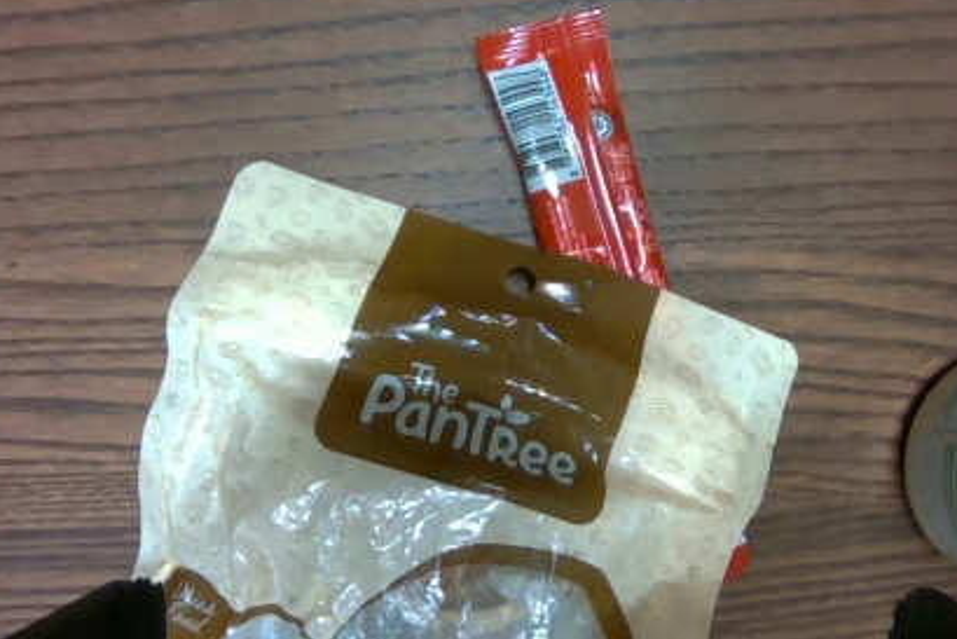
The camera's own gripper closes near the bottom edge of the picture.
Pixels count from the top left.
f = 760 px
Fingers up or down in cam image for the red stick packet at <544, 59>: up
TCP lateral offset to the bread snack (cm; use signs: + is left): 1.5
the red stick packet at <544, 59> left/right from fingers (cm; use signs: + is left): -0.3
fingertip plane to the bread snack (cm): 8.3
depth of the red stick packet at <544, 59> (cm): 19.4
